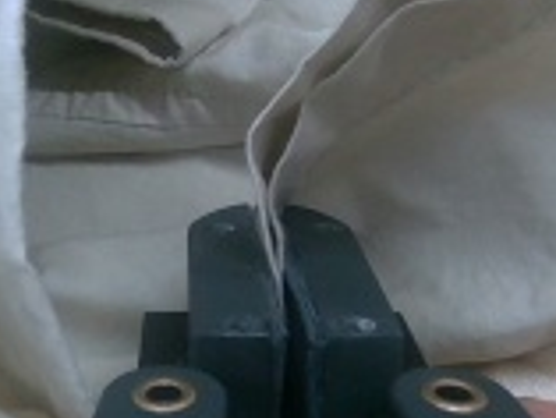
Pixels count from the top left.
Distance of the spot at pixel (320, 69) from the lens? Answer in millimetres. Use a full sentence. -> Seen from the camera, the spot at pixel (320, 69) lies at a depth of 101 millimetres.
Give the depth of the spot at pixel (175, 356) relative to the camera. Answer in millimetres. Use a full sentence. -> The range from the camera to the spot at pixel (175, 356) is 83 millimetres.
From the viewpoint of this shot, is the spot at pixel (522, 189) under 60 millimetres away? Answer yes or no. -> no
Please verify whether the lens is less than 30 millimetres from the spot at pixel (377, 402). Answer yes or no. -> no
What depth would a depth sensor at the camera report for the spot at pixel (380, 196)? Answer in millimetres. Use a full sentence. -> The estimated depth of the spot at pixel (380, 196) from the camera is 108 millimetres.
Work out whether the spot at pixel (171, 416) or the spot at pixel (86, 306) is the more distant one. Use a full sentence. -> Comparing the spot at pixel (171, 416) with the spot at pixel (86, 306), the object at greater depth is the spot at pixel (86, 306).
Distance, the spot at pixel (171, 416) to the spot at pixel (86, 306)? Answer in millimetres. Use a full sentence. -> The real-world distance between the spot at pixel (171, 416) and the spot at pixel (86, 306) is approximately 34 millimetres.
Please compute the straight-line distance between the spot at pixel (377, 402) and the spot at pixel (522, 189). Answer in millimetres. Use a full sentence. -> Measured point to point, the spot at pixel (377, 402) and the spot at pixel (522, 189) are 43 millimetres apart.
